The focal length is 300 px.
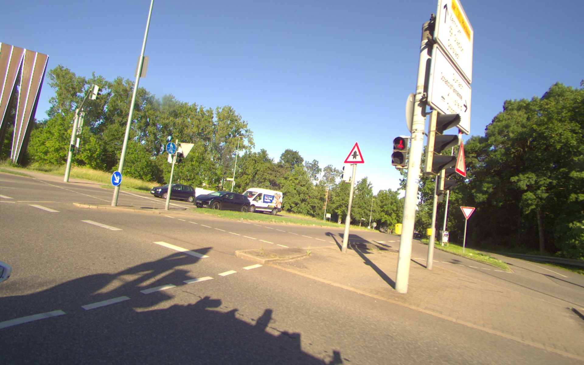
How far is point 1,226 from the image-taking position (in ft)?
20.6

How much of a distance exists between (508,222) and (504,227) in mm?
3712

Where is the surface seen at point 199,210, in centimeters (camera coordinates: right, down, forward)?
(-546, 113, 1751)

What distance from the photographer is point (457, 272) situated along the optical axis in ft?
31.8

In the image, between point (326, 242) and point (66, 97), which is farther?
point (66, 97)

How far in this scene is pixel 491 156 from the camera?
22.8 metres

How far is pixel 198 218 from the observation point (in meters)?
13.6

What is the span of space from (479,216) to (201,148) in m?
57.6

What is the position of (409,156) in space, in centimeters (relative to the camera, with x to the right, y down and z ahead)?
(223, -62, 577)

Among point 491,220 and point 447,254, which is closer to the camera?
point 447,254

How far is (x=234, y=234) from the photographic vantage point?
10478mm

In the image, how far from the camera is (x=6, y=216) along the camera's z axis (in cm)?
746

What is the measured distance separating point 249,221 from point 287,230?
2473mm

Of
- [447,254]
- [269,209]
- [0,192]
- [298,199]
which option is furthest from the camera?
[298,199]

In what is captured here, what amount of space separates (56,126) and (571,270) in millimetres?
76596

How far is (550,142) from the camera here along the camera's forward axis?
1780cm

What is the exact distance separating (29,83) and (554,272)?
4640 cm

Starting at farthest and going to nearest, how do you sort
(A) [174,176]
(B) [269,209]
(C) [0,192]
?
(A) [174,176], (B) [269,209], (C) [0,192]

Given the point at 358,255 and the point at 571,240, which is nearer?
the point at 358,255

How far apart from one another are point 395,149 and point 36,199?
44.2 feet

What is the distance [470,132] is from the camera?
6.87m

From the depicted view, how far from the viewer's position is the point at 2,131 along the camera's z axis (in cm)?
3089

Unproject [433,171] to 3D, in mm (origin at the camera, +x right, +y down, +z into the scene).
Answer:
(2530, -338, 5424)
